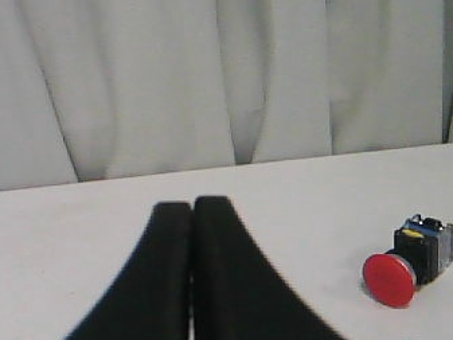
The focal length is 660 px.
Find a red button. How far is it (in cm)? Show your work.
Position in the image: (389, 276)
Endpoints: (389, 254), (389, 305)
Apparent size = 305 − 254 = 51 px
True size ≈ 3.7 cm
Distance from the camera = focal length × true size / apparent size = 660 × 3.7 / 51 = 47.9 cm
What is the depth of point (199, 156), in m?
0.685
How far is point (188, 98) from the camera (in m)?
0.658
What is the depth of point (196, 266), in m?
0.103
